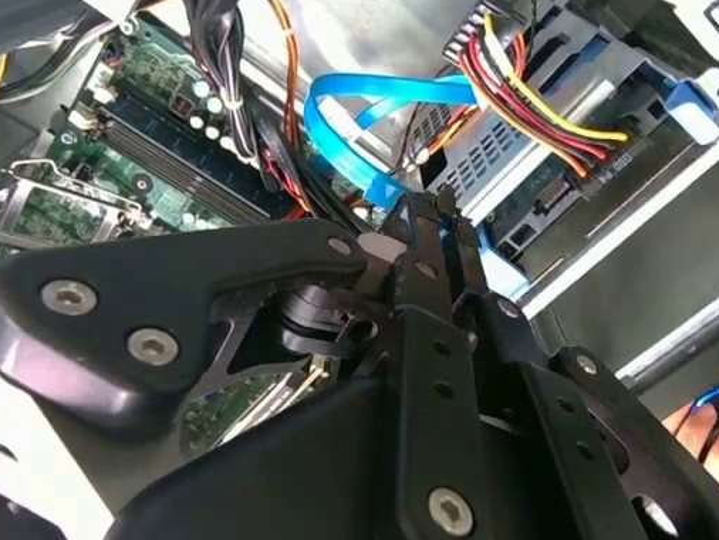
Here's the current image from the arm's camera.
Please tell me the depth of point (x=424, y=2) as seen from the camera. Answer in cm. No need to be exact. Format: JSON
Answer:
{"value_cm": 29}
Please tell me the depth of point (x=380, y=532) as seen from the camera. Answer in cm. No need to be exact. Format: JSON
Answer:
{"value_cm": 6}
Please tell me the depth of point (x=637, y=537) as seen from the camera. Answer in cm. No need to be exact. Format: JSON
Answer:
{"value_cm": 7}
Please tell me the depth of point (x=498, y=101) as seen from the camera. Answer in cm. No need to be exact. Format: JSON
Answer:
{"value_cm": 17}
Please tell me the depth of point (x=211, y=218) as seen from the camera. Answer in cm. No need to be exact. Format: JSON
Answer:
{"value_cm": 34}
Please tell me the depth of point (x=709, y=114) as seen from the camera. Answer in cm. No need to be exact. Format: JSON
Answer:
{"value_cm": 15}
